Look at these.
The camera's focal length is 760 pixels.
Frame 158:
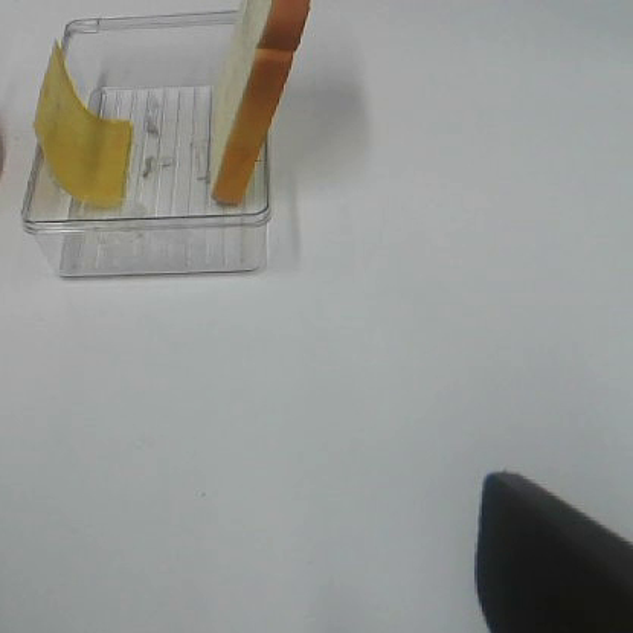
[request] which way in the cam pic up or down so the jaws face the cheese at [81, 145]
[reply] up
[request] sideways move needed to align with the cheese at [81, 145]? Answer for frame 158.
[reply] 7.8 centimetres left
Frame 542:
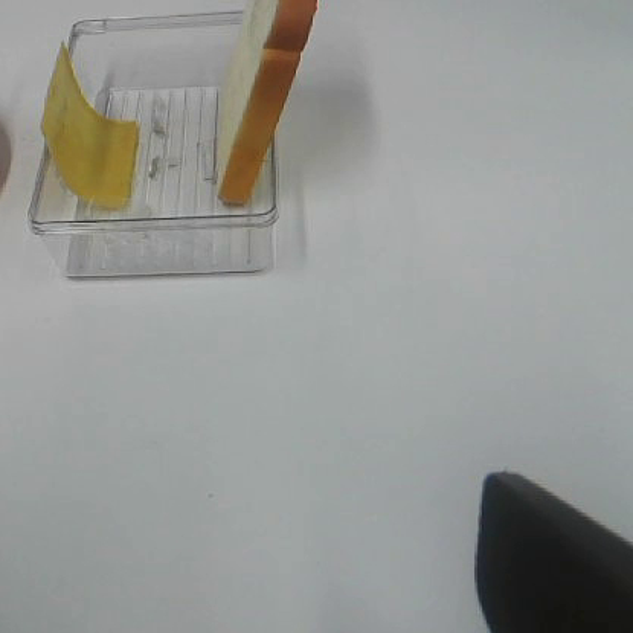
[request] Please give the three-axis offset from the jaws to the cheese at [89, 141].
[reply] 7.4 centimetres left; 1.7 centimetres up; 39.9 centimetres forward
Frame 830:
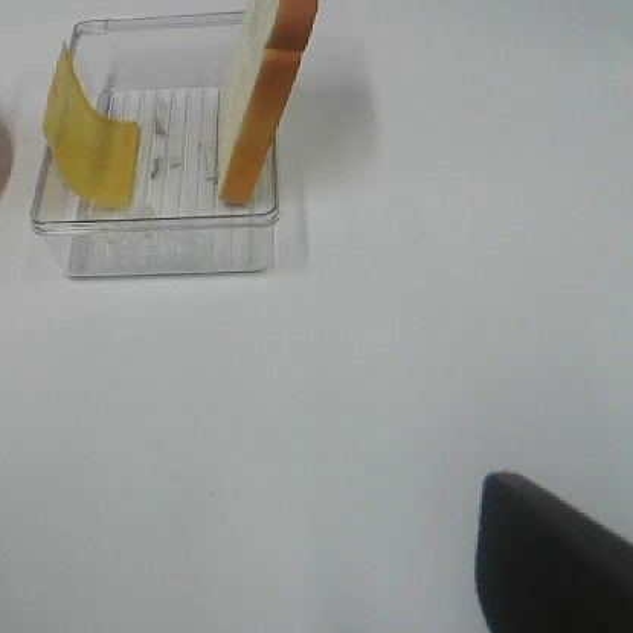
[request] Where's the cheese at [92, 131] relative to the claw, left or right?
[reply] left
